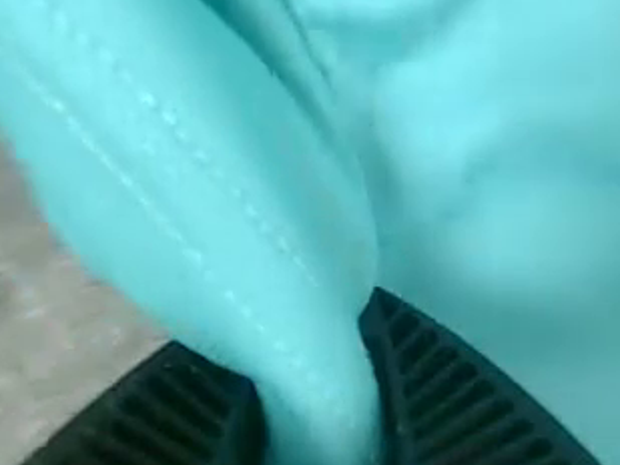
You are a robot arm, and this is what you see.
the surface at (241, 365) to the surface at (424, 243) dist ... 3 centimetres
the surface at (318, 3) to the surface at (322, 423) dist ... 6 centimetres
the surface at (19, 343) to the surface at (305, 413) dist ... 6 centimetres
